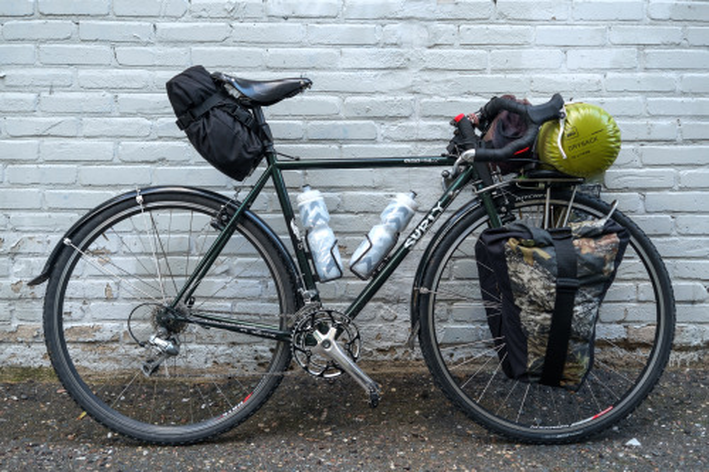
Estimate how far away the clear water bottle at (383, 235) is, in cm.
289.3
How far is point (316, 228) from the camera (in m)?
2.887
